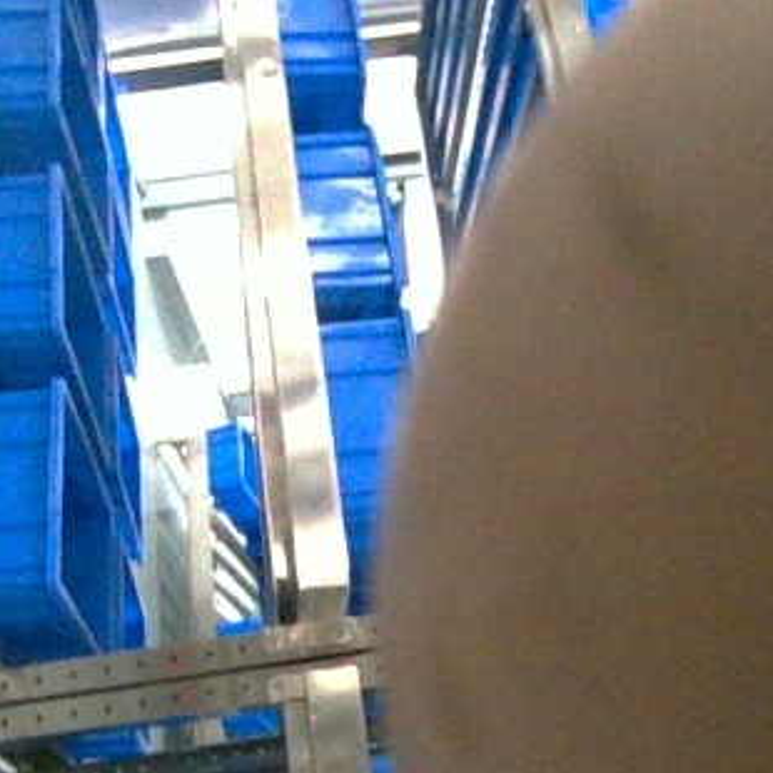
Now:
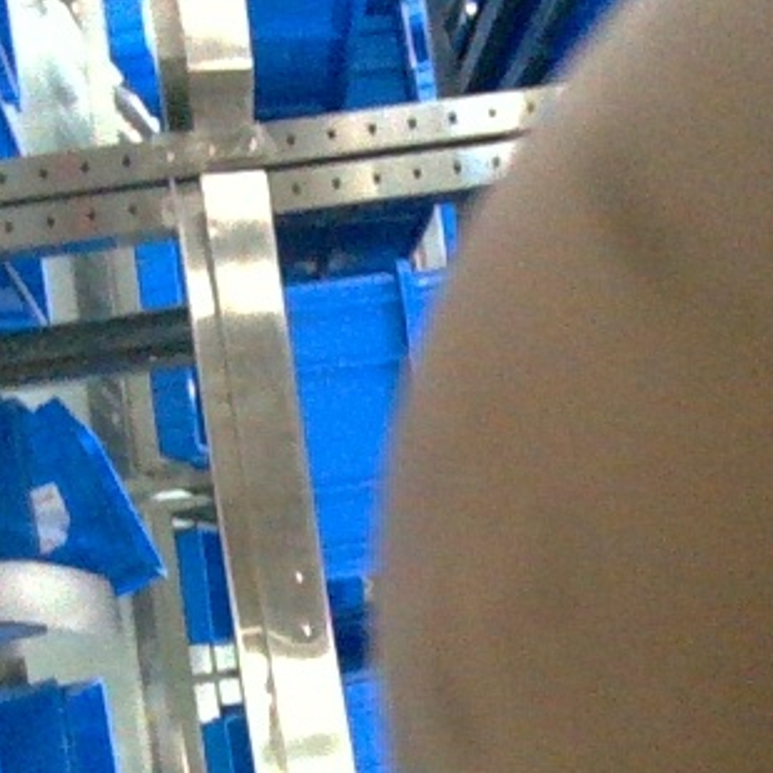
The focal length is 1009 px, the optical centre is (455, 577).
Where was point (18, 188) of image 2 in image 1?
[153, 671]
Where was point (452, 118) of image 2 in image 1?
hidden
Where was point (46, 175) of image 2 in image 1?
[176, 660]
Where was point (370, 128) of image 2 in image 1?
hidden
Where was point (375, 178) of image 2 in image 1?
hidden
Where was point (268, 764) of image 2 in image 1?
out of view
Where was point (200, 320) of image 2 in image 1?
out of view
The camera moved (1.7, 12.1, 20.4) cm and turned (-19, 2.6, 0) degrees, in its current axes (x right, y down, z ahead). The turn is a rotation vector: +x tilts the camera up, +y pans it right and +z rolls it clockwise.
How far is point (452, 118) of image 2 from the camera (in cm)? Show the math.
In image 1: hidden, so can't triangulate
Estimated depth ~ 118.2 cm
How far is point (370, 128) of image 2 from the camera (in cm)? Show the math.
In image 1: hidden, so can't triangulate
Estimated depth ~ 117.9 cm
